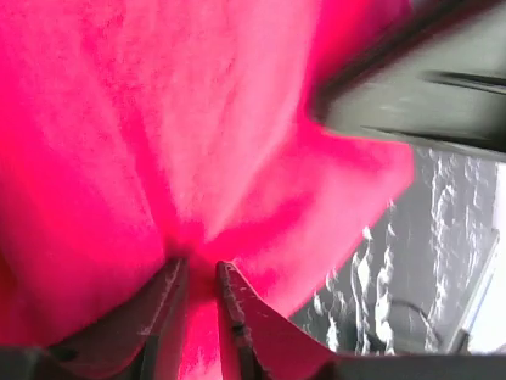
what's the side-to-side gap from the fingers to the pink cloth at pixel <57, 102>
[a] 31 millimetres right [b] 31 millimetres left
[b] 31 millimetres left
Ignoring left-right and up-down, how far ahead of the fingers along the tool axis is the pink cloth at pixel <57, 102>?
7 millimetres
